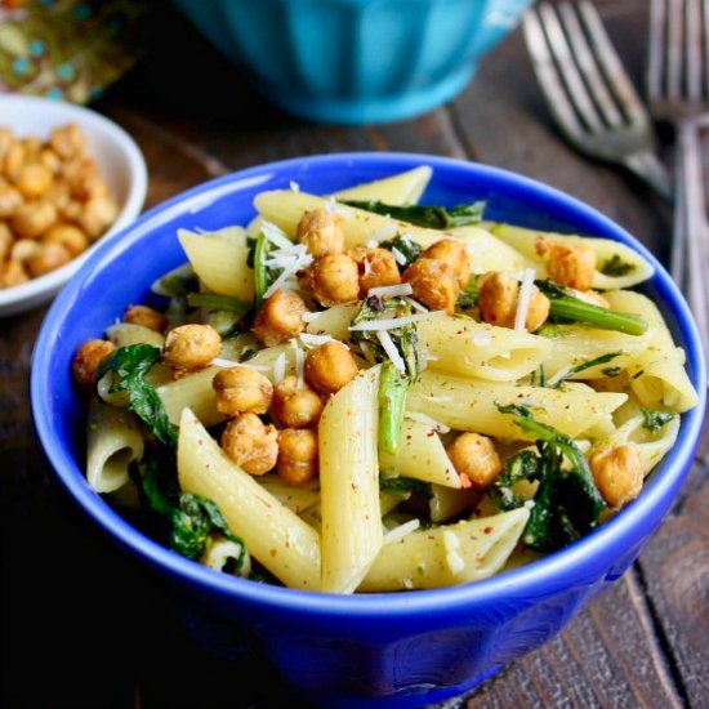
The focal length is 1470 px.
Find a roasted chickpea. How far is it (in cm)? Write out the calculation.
Position in the image: (507, 302)
Opposite edges: (478, 288), (547, 317)
Size in pixels = sqrt((547 - 478)**2 + (317 - 288)**2) = 75 px
True size ~ 1.4 cm
Distance from the camera = focal length * true size / size in pixels = 1470 * 1.4 / 75 = 27.4 cm
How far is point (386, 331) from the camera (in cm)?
27.0
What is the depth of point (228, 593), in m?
0.240
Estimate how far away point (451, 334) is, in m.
0.273
